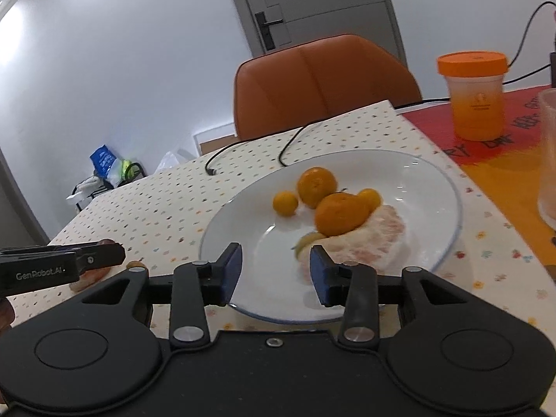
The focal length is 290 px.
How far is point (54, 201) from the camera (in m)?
2.15
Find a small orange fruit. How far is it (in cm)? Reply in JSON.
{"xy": [340, 212], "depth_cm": 21.4}
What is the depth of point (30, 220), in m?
2.02
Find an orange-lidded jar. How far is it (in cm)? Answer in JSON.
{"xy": [475, 73], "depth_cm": 26.2}
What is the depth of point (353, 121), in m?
0.49
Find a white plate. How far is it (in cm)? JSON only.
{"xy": [271, 291], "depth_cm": 20.3}
